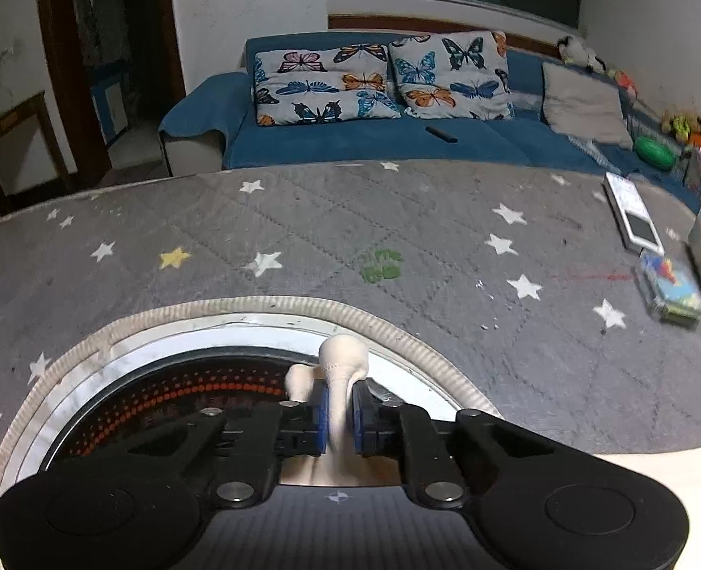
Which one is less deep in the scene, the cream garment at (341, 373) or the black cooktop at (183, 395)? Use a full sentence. Comparing the cream garment at (341, 373) and the black cooktop at (183, 395), the smaller distance from the camera belongs to the cream garment.
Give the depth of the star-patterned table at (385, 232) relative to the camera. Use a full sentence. In this image, the depth of the star-patterned table at (385, 232) is roughly 0.26 m.
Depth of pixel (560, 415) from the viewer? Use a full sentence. Pixel (560, 415) appears at a camera distance of 0.16 m.
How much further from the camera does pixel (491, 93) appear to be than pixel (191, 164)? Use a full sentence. The additional distance from the camera to pixel (491, 93), beyond pixel (191, 164), is 0.46 m.
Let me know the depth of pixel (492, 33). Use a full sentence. The estimated depth of pixel (492, 33) from the camera is 1.39 m.
